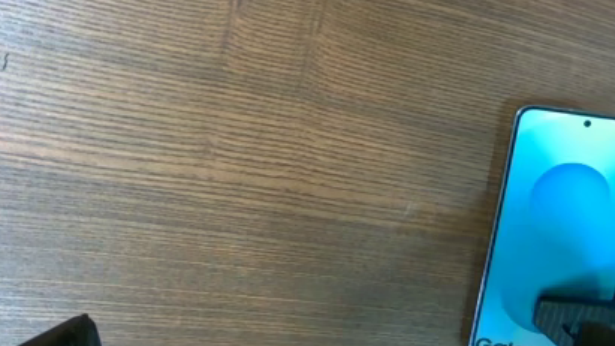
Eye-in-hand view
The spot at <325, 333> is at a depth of 254 mm.
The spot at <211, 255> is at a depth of 235 mm.
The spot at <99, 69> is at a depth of 209 mm.
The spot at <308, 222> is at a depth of 239 mm.
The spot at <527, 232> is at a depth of 235 mm.
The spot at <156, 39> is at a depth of 210 mm.
